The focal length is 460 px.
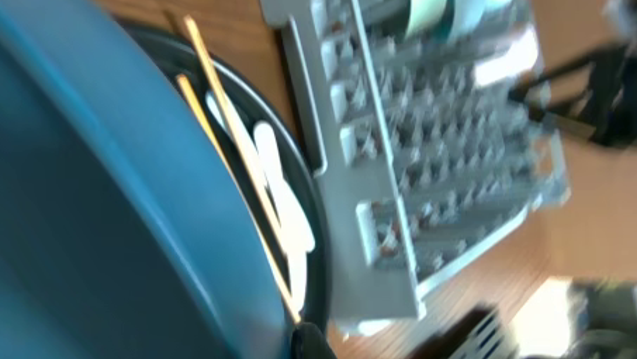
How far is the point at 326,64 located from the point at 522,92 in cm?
17.0

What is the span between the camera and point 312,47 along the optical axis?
42.5cm

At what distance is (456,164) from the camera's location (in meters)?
0.659

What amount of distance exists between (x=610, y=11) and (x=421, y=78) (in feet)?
0.767

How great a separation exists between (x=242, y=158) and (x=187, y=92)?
71 millimetres

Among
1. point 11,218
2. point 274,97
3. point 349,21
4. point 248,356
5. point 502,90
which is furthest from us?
point 502,90

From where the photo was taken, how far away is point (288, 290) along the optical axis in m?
0.415

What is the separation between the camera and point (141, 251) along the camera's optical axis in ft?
0.349

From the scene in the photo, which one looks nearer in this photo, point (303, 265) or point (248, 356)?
point (248, 356)

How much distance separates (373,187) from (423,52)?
0.261m

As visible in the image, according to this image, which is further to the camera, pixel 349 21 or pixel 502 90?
pixel 502 90

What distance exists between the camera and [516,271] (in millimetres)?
839

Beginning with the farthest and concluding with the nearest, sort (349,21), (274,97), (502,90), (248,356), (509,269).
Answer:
(509,269) > (502,90) > (274,97) > (349,21) > (248,356)

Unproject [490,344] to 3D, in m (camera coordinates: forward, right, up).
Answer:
(0.678, 0.248, -0.239)

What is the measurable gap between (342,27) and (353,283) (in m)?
0.237

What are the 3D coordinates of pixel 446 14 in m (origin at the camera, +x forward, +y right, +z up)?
(0.562, 0.152, 0.197)

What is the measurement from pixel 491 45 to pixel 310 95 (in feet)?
1.162

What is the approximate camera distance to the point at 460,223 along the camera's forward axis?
2.003 ft

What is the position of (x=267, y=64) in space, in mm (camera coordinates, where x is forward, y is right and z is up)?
(449, -50, 113)

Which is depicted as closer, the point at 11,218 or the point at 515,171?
the point at 11,218

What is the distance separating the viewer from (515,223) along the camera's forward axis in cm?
66.5

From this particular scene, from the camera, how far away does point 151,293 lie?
11.1cm

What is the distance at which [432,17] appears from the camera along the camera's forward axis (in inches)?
20.30
